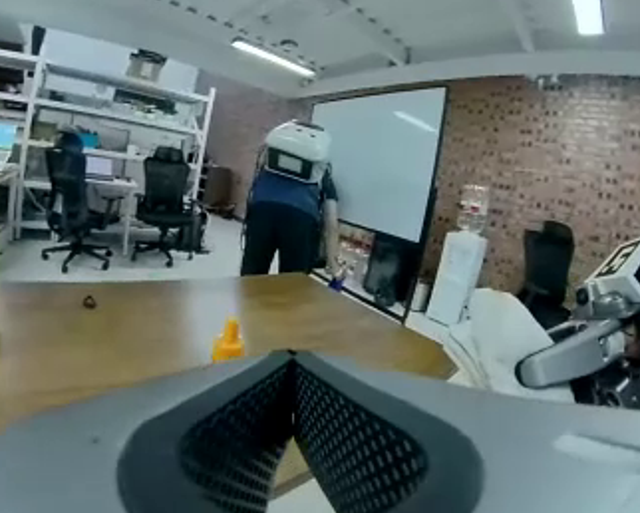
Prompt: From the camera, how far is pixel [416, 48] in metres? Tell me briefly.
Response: In camera coordinates, pixel [416, 48] has a depth of 3.12 m.

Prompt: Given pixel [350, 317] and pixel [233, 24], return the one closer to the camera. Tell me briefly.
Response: Measured from the camera, the closer of pixel [350, 317] and pixel [233, 24] is pixel [350, 317].

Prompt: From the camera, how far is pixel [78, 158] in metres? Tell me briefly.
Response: Along the camera's viewing axis, pixel [78, 158] is 1.78 m out.

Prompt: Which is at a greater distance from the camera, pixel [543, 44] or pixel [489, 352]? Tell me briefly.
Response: Of pixel [543, 44] and pixel [489, 352], the camera is farther from pixel [543, 44].

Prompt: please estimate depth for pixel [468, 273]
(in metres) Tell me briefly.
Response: Pixel [468, 273] is at a depth of 2.60 m.

